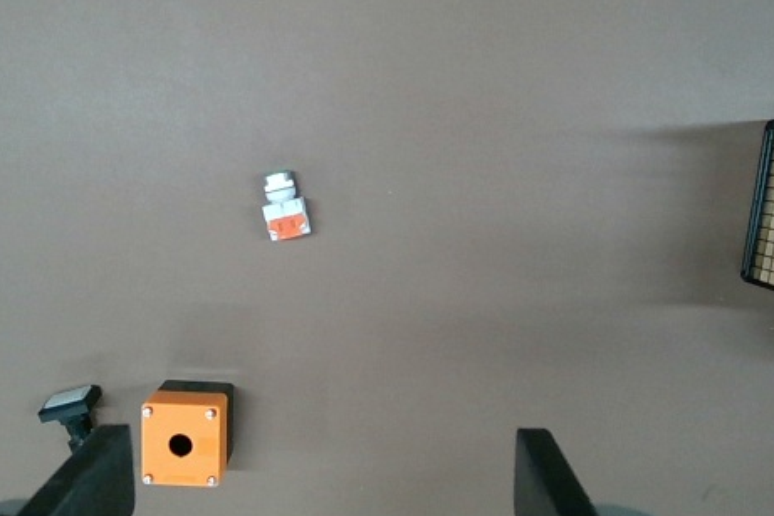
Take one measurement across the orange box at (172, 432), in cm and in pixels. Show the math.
Real size ≈ 8.0 cm
Opposite edges: (141, 431), (230, 436)
Apparent size = √((230 - 141)² + (436 - 431)²) = 89 px
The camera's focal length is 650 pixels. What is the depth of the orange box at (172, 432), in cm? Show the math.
Distance from the camera = focal length · real size / apparent size = 650 · 8.0 / 89 = 58.4 cm
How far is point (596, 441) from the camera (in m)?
0.65
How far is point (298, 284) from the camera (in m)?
0.64
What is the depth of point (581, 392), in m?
0.65
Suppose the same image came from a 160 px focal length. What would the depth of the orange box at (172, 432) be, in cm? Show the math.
Distance from the camera = focal length · real size / apparent size = 160 · 8.0 / 89 = 14.4 cm
